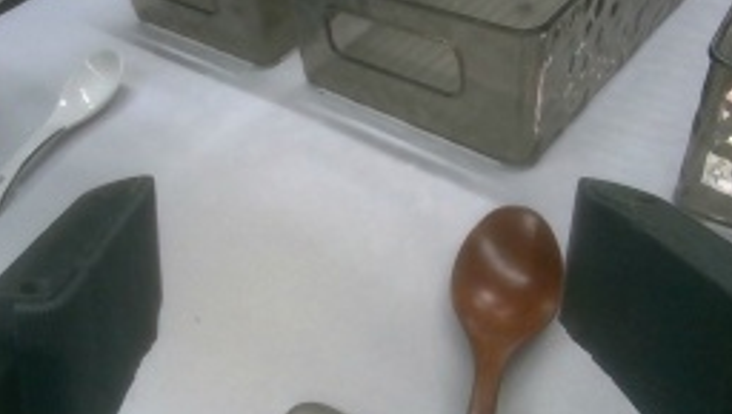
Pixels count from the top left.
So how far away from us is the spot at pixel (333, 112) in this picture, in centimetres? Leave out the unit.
35.3
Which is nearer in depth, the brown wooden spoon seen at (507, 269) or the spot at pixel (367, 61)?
brown wooden spoon seen at (507, 269)
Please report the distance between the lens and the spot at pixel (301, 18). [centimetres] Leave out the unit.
33.6
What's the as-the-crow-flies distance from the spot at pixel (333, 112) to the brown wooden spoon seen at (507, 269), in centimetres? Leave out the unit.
15.2
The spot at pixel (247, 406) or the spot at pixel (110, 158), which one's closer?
spot at pixel (247, 406)
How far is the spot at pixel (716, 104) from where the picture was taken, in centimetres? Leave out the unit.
23.1
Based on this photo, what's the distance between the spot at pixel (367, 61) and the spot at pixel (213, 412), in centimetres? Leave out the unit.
18.8
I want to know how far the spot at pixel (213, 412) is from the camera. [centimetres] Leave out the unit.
23.7
